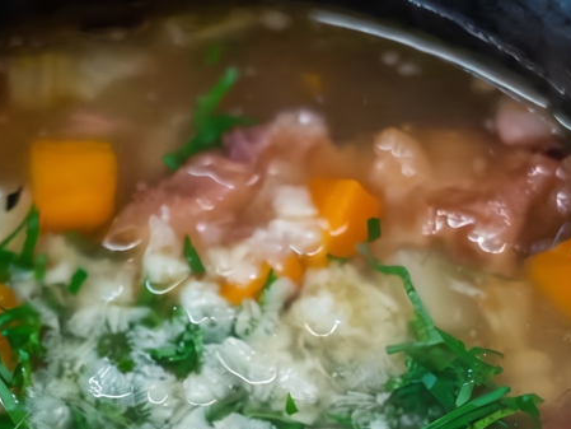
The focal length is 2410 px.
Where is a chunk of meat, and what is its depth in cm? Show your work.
Pixel: (228, 183)
Opposite edges: (110, 247), (328, 129)
Size in the image = √((328 − 110)² + (247 − 129)²) = 248 px
Real size ≈ 2.8 cm
Distance = focal length × real size ÷ size in the image = 2410 × 2.8 ÷ 248 = 27.2 cm
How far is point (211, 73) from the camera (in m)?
0.28
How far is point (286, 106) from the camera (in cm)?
27.9
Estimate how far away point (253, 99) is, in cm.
28.0
